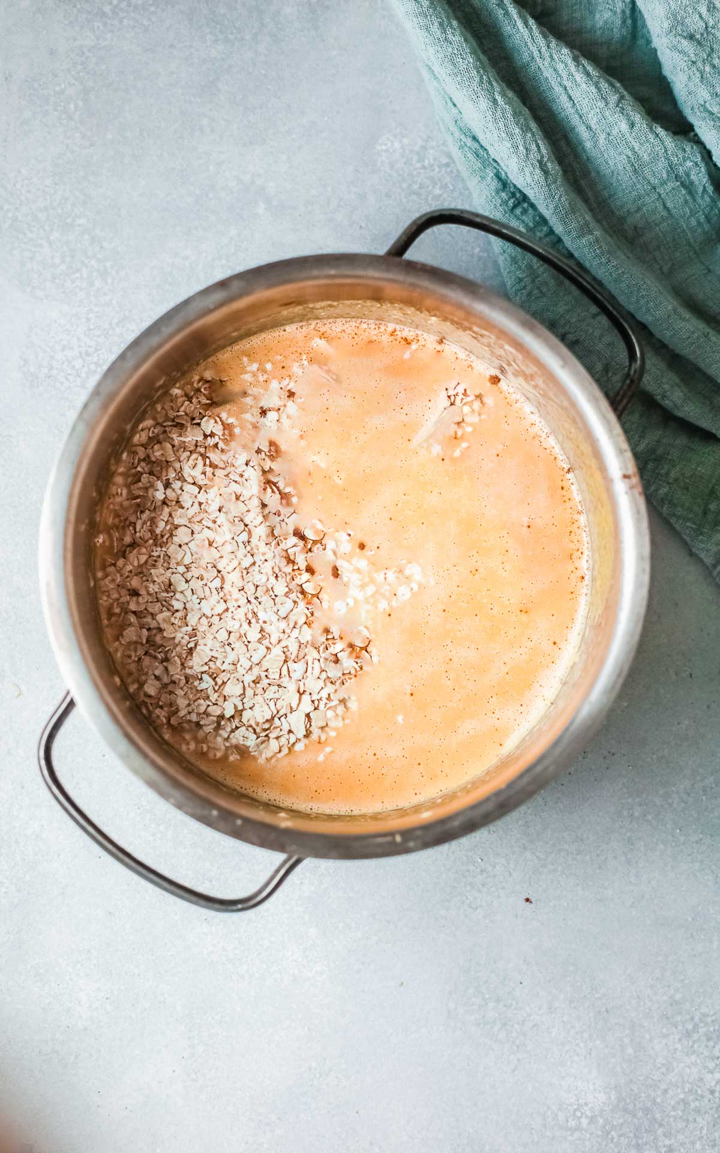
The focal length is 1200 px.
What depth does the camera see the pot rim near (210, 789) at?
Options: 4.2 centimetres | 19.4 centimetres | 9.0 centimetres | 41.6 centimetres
41.6 centimetres
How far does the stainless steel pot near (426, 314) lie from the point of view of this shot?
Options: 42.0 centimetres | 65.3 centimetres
42.0 centimetres
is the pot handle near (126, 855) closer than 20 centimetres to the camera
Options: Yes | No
No
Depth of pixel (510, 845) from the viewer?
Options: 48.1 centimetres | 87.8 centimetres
48.1 centimetres
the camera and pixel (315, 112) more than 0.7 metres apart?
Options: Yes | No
No
